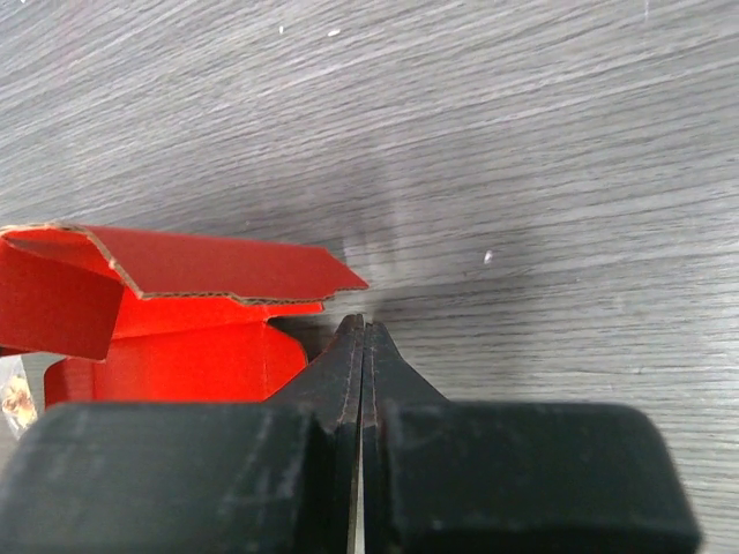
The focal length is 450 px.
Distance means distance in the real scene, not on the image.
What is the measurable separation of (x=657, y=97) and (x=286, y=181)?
0.12 meters

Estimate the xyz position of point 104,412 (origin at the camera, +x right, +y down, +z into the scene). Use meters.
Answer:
(-0.020, 0.010, 0.034)

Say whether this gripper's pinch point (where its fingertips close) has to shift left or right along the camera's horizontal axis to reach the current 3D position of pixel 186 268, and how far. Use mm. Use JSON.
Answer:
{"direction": "left", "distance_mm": 35}

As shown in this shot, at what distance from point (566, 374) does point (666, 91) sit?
81mm

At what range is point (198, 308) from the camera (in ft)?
0.56

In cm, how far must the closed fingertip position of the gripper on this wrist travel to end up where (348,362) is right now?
4.6

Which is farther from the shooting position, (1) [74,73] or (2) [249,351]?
(1) [74,73]

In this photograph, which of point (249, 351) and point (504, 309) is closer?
point (504, 309)

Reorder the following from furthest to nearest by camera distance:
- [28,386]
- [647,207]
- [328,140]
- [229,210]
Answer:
[28,386] > [229,210] > [328,140] > [647,207]

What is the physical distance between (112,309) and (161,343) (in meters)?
0.08

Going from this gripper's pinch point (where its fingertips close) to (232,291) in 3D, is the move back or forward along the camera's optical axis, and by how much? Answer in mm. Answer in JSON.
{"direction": "back", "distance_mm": 53}

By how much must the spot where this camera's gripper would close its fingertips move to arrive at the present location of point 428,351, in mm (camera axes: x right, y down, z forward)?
(22, 7, 1)

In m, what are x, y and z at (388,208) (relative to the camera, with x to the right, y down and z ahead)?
(0.006, -0.023, 0.151)

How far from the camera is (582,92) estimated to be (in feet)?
0.40

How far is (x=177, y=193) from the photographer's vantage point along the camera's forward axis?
18.9cm

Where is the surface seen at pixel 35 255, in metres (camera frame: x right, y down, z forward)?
(-0.075, -0.005, 0.099)

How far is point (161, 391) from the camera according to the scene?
7.61 inches

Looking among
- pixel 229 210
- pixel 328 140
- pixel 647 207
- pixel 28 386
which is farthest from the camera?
pixel 28 386

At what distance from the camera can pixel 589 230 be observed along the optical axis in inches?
4.97

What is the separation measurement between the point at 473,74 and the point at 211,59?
103mm

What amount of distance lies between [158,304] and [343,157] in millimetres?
91

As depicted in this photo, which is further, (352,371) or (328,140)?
(328,140)

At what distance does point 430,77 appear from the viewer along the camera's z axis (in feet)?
0.46

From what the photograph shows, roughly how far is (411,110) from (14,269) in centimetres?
11.3

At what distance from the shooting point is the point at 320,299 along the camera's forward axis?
11.8 cm

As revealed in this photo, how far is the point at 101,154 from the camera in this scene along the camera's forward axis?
0.20 m

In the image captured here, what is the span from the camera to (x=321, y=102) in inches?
6.13
